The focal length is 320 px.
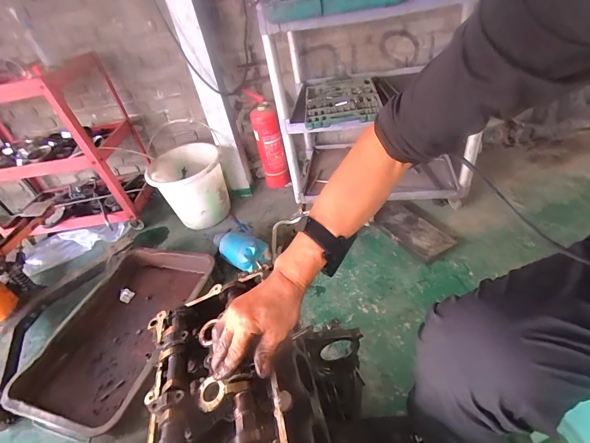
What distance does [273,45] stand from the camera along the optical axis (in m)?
1.091

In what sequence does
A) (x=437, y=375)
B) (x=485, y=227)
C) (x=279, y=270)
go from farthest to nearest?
(x=485, y=227) > (x=279, y=270) > (x=437, y=375)

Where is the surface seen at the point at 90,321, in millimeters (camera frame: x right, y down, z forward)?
(-728, 357, 1126)

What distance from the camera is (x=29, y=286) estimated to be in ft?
3.692

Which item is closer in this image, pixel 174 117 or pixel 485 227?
pixel 485 227

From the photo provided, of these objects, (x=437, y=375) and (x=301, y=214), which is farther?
(x=301, y=214)

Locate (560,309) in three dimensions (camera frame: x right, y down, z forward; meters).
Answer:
(0.215, 0.071, 0.256)

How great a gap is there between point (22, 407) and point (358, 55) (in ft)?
5.723

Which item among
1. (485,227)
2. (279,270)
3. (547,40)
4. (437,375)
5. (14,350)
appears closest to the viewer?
(547,40)

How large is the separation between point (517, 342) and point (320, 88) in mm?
1253

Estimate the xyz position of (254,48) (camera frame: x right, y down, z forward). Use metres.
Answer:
(-0.179, -0.772, 1.416)

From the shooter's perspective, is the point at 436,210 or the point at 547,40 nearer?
the point at 547,40

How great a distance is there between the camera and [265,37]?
1.017 metres

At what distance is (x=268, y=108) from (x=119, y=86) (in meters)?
0.625

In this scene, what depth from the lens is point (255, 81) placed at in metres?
1.409

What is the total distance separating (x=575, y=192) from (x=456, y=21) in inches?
34.82

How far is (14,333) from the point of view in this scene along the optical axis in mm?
1010

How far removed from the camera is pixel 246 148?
64.86 inches

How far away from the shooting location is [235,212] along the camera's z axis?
149.1cm

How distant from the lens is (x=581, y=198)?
1283 millimetres

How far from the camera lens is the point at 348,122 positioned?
1113 mm

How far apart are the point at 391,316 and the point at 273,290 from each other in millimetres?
754

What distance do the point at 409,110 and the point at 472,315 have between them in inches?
8.06
